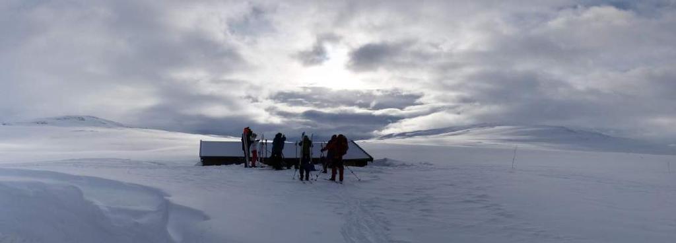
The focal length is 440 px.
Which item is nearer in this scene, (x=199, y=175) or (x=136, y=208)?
(x=136, y=208)

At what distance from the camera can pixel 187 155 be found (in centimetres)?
3794

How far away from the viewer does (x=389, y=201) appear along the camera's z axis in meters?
12.2

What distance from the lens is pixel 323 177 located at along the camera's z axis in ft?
64.5

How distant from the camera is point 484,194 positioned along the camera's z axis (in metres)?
13.1

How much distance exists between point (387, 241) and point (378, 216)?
2350 millimetres

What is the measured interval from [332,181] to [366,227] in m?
9.09

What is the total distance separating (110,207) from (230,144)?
20.3 m

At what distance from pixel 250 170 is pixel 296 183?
5622mm

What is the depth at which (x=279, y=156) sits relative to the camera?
22984 mm

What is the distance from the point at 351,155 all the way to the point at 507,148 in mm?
28019

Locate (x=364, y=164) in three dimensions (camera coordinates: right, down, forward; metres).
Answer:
(1.70, 2.76, 28.17)

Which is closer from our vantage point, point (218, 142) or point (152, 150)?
point (218, 142)

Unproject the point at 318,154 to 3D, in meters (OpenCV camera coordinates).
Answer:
(-1.29, 2.17, 29.34)

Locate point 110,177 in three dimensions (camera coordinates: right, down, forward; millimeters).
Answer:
(-7687, 1908, 14938)

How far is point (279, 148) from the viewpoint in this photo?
23.1 meters

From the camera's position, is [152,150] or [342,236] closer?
[342,236]

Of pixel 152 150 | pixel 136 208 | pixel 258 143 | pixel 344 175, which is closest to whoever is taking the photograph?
pixel 136 208

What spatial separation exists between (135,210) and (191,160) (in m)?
22.8

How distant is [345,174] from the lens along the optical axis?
2150cm

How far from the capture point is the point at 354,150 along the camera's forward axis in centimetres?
2892

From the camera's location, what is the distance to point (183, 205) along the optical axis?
9.99 m

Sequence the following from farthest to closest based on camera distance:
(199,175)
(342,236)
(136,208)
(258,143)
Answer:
(258,143) → (199,175) → (136,208) → (342,236)
